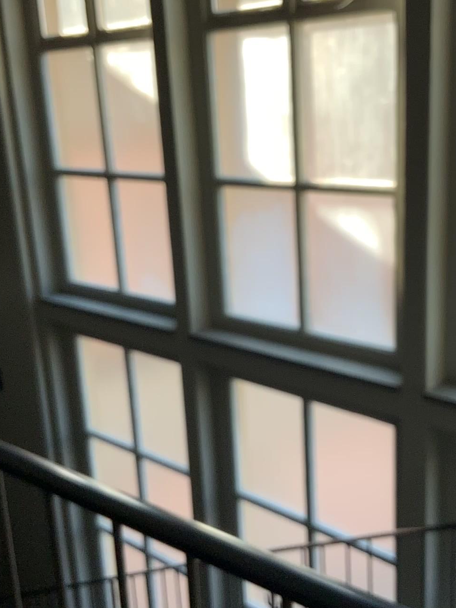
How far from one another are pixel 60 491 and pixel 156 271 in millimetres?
3862

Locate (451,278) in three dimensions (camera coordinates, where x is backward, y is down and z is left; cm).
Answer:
(-354, -12, -104)

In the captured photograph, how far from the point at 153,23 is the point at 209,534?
3.95 meters

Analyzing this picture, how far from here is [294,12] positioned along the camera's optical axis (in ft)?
12.6

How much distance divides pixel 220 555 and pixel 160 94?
3.90m

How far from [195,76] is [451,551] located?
9.58 feet

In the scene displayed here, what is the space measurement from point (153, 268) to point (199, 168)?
2.53ft

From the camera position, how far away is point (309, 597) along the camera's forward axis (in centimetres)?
82

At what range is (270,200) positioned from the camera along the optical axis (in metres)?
4.52

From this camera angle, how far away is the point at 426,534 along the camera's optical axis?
12.3 feet

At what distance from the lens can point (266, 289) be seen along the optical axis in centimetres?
456

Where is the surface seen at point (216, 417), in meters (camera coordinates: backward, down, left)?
(-4.93, 0.72, 0.07)

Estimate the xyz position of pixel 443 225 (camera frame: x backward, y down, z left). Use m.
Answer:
(-3.48, -0.36, -0.99)

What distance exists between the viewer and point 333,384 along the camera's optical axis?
13.3 feet

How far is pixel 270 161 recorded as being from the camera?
4.36 meters

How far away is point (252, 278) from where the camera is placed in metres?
4.65

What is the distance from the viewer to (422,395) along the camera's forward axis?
3644 millimetres

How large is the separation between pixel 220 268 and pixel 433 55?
6.31ft
